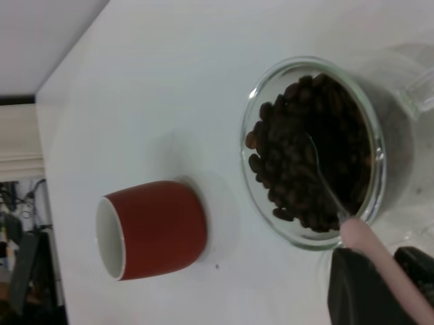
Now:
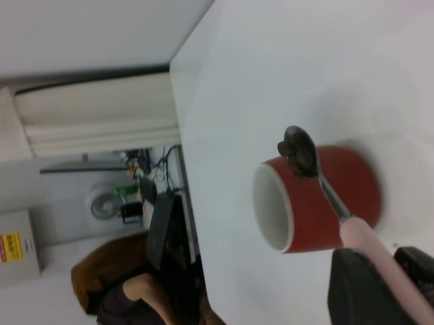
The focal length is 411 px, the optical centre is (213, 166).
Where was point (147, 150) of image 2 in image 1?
[13, 184]
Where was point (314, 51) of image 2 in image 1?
[157, 98]
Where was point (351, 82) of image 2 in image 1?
[184, 127]
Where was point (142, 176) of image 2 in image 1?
[7, 213]
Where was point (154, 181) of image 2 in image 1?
[19, 218]
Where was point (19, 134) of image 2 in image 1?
out of view
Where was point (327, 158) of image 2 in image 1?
[162, 192]
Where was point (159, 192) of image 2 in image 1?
[24, 231]
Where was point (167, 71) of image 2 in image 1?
[33, 102]
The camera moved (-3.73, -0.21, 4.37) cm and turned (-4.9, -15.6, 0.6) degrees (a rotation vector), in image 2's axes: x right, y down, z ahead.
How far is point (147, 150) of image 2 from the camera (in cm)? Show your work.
Match in image 1: (13, 184)
Lens distortion: small
Corrected for the turn = (13, 184) rotated by (4.9, 15.6, -0.6) degrees = (138, 150)
Disparity in x = 138 - 147 = -9 px, too small to triangulate
Estimated depth: about 188.6 cm
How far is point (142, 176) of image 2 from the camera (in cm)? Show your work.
Match in image 1: (7, 213)
Lens distortion: small
Corrected for the turn = (7, 213) rotated by (4.9, 15.6, -0.6) degrees = (134, 176)
Disparity in x = 134 - 142 = -8 px, too small to triangulate
Estimated depth: about 213.4 cm
